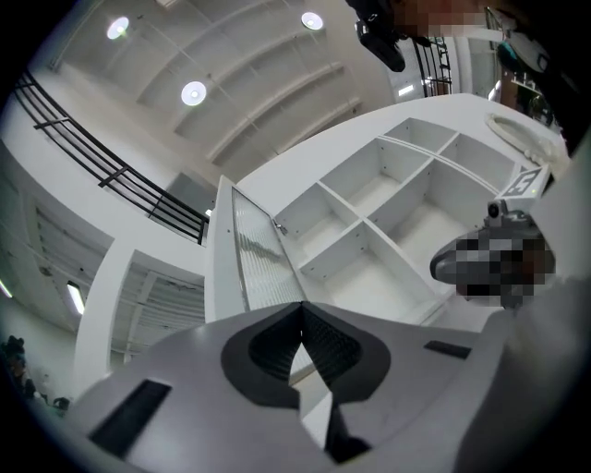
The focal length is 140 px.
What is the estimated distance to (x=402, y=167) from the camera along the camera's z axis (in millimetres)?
564

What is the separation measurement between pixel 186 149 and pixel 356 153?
3993 mm

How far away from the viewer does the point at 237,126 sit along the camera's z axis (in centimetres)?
297.8

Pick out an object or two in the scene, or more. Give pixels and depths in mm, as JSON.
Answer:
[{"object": "door", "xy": [260, 269], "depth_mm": 284}]

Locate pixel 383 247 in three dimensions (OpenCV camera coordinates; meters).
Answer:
(0.269, 0.038, 0.406)

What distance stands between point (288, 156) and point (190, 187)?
2.637m

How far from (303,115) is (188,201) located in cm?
393.5

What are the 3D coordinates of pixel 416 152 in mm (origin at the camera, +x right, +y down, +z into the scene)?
(485, -342, 423)

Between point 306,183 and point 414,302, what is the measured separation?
100.5cm

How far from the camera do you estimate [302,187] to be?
106.2 centimetres

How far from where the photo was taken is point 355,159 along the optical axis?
0.618 metres

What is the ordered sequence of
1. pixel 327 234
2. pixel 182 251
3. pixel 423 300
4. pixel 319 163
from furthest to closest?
1. pixel 182 251
2. pixel 319 163
3. pixel 327 234
4. pixel 423 300

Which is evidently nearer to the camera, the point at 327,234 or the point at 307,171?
the point at 327,234

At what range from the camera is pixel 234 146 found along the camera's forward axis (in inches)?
130.04

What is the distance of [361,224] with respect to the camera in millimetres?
430

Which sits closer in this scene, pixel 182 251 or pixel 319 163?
pixel 319 163

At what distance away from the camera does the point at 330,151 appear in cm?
112.1

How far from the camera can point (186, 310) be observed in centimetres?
182.7
